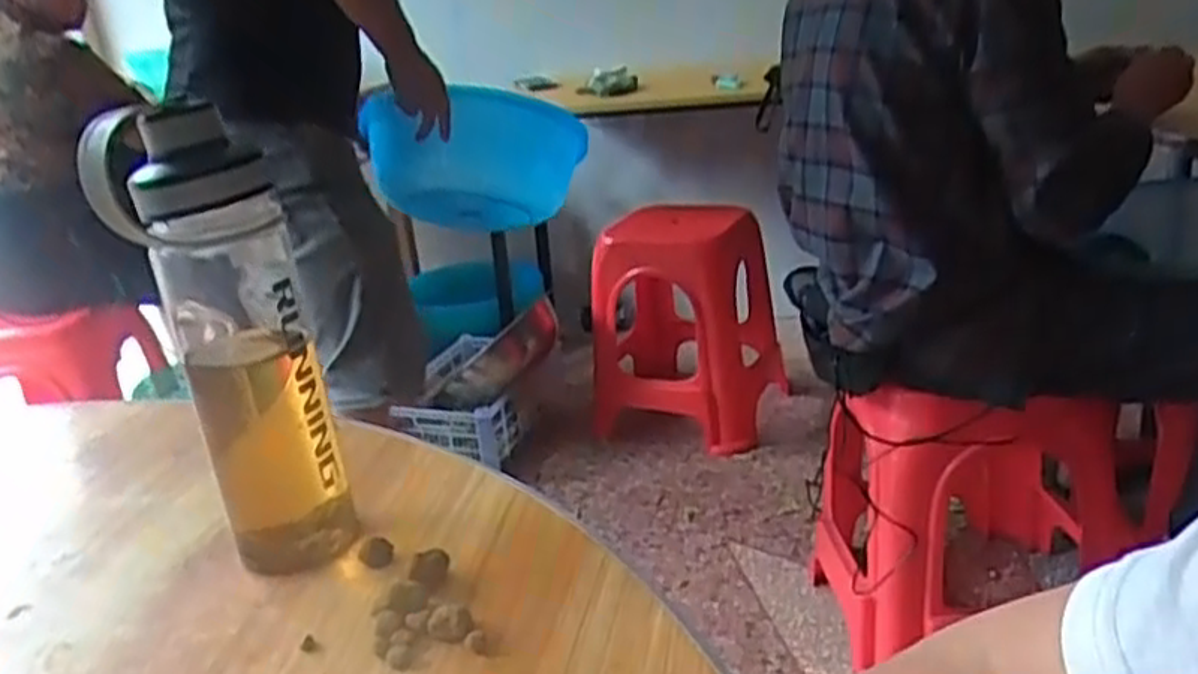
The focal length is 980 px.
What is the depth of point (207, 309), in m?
0.496
